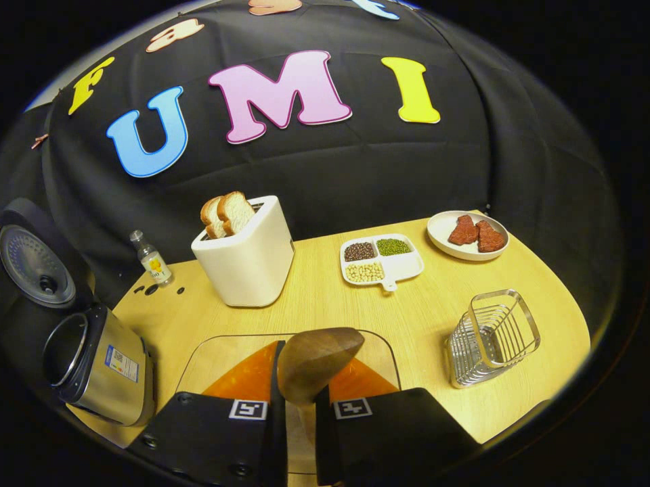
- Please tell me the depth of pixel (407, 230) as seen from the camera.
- 52.4cm
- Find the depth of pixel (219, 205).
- 31.6cm
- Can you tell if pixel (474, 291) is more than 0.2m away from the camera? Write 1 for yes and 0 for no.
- 1
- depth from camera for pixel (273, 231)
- 41.2cm
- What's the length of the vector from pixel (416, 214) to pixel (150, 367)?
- 87.8cm
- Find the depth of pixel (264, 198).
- 46.1cm
